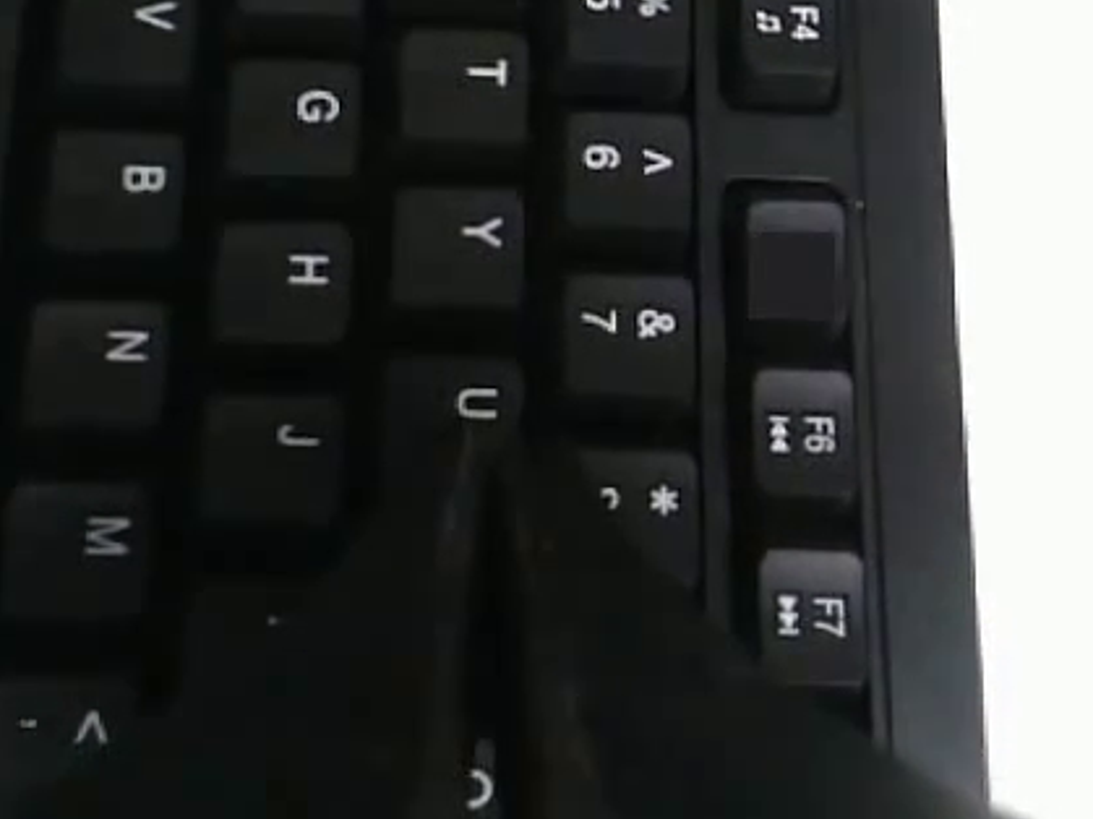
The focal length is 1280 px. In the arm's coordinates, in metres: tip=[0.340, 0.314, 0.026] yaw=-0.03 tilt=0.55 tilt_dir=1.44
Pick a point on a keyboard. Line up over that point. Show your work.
Keyboard: pixel (256, 69)
Where the gripper would land: (476, 575)
Error right in the picture ≈ -0.026 m
Error up in the picture ≈ 0.055 m
Picture right, in the arm's axes = (cos(yaw), sin(yaw)) = (cos(-0.03), sin(-0.03)) = (1.000, -0.030)
Picture up, in the arm's axes = (-sin(yaw), cos(yaw)) = (0.030, 1.000)
Move = error right · picture right + error up · picture up = -0.026 · (1.000, -0.030) + 0.055 · (0.030, 1.000) = (-0.024, 0.056) m
Goal = tip + move = (0.340, 0.314) + (-0.024, 0.056) = (0.316, 0.370) m
Distance to move = √((-0.024)² + 0.056²) = 0.061 m
Lined up before the move (within 0.02 m)? 0.061 ≥ 0.02, so no
